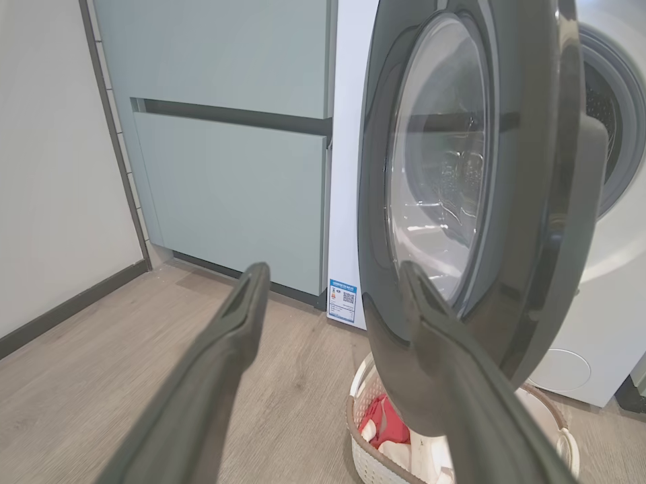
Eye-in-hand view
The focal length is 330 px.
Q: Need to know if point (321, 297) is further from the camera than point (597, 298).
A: Yes
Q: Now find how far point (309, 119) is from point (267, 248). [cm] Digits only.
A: 33.9
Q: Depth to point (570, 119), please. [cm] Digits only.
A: 11.4
